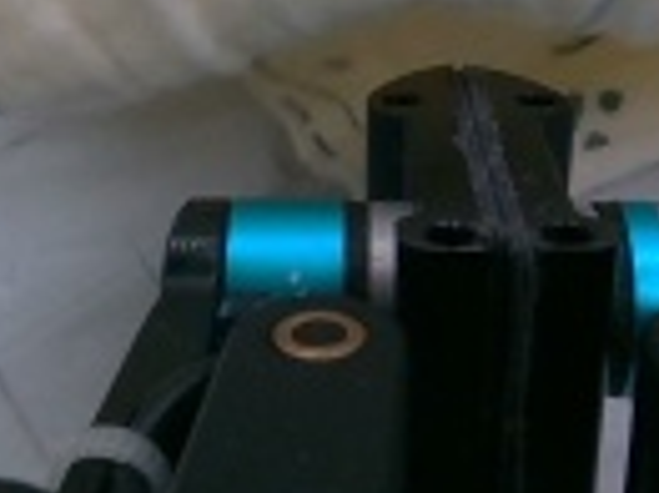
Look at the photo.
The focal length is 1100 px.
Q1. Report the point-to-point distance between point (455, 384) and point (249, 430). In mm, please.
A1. 21mm

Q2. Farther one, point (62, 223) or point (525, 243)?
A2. Point (62, 223)

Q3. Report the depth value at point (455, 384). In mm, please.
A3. 81mm

